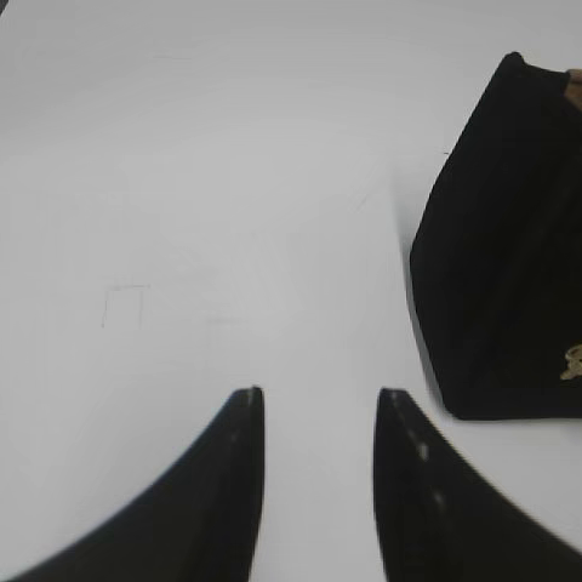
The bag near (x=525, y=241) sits 0.15 metres from the gripper's fingertips.
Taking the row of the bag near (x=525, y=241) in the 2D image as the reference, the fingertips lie below it.
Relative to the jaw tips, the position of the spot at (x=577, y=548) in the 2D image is lower.
